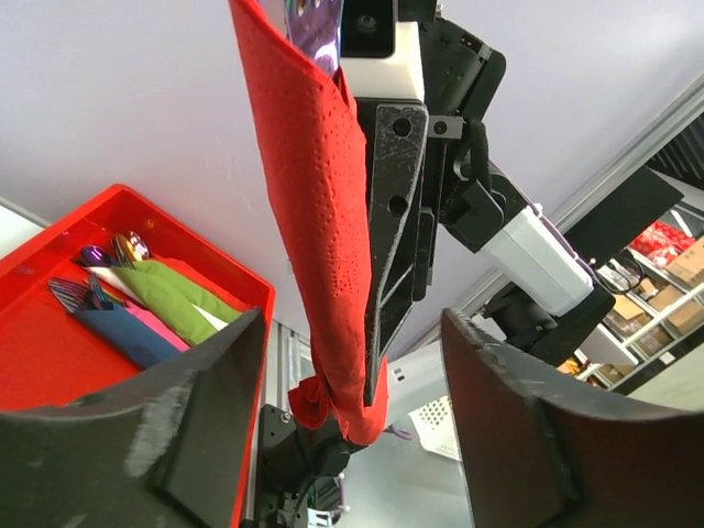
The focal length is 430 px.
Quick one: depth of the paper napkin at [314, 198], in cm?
8.4 cm
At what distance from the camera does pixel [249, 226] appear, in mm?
703 mm
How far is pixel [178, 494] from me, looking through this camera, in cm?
7.8 cm
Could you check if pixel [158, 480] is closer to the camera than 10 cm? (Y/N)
Y
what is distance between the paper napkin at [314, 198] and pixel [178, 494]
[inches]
2.4 in
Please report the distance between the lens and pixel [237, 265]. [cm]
70.2 cm
